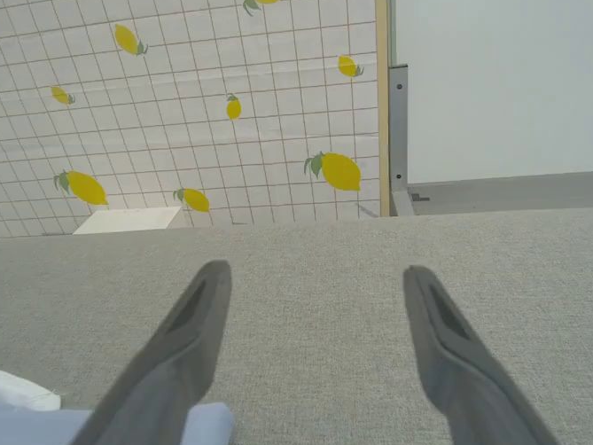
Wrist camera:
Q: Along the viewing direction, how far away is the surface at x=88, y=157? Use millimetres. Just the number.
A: 995
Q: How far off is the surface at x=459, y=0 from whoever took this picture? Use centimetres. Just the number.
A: 92
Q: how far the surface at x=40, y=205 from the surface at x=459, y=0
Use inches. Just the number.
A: 42
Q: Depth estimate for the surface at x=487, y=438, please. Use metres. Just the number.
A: 0.07
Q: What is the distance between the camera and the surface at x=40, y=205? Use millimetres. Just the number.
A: 1081
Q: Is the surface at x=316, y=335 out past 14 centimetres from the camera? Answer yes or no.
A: yes
